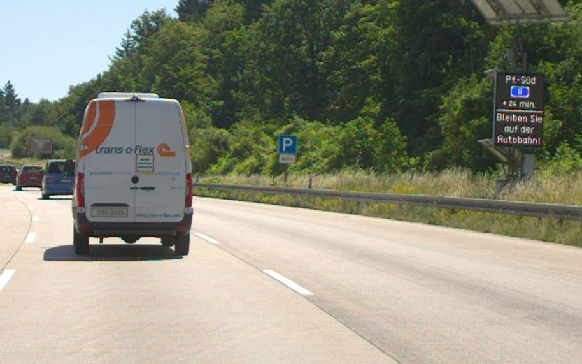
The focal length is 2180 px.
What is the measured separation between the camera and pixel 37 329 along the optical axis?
20.2 meters

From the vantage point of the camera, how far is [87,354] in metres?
17.6

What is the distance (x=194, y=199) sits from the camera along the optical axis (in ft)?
113

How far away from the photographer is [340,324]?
21.1 m

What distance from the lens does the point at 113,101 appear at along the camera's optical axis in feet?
113

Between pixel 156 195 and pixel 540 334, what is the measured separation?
15.1 metres

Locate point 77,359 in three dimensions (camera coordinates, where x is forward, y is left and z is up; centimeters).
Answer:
(1719, 169, -139)

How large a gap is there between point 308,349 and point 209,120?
54.9ft

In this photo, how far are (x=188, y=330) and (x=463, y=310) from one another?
4231mm

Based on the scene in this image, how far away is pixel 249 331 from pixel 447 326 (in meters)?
2.07

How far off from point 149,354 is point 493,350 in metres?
2.89

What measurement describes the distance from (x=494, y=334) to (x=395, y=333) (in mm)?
905

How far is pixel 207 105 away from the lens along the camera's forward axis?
114 feet

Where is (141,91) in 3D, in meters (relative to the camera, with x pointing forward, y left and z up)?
(38.24, 2.63, 1.57)

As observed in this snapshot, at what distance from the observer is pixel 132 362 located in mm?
17025

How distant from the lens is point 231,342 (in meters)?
18.8

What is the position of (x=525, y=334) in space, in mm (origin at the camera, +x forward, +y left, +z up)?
(19883, -2116, -1372)

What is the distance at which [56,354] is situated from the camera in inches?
698
